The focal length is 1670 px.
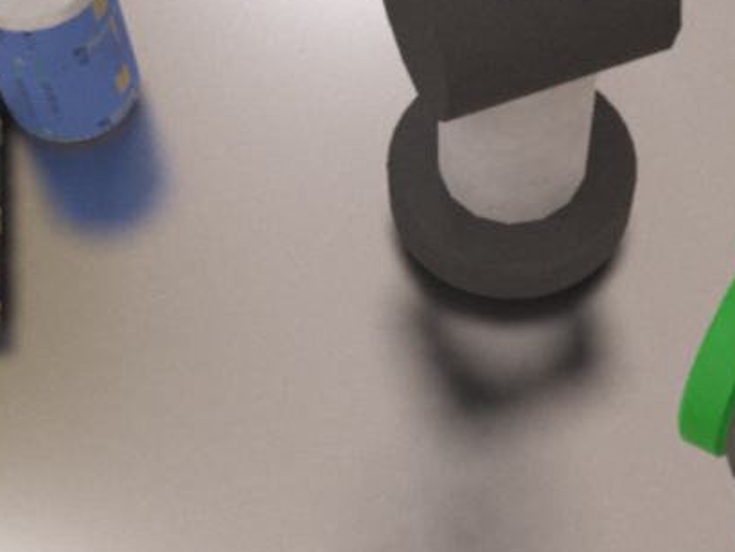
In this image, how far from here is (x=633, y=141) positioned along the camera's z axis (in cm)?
90.0

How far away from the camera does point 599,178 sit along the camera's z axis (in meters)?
0.849

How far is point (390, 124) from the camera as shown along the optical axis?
0.912 m

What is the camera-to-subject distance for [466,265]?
2.737 feet

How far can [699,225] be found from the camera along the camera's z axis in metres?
0.874

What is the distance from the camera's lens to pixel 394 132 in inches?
34.32
